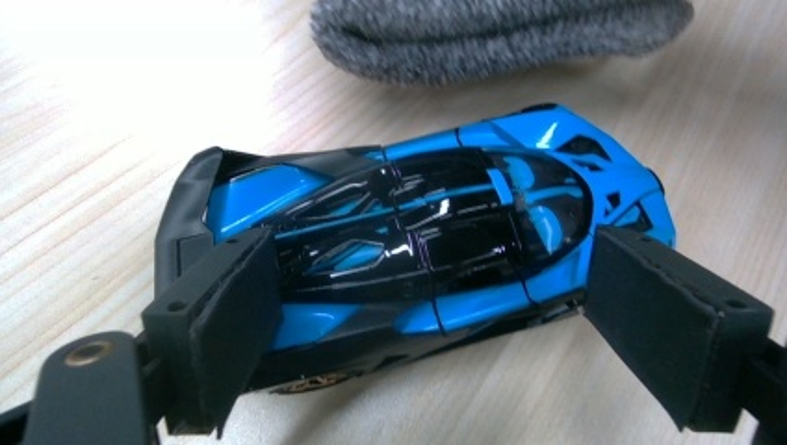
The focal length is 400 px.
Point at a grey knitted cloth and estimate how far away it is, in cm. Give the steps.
Pixel: (405, 41)
Edges: (316, 42), (667, 42)
Size in pixels = 667 - 316 = 351 px
True size: about 12.1 cm
Distance from the camera = focal length * true size / size in pixels = 400 * 12.1 / 351 = 13.8 cm
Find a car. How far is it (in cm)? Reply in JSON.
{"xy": [433, 227], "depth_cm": 10.7}
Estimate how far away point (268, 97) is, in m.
0.171
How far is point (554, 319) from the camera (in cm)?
11.9
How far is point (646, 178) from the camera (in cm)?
12.9
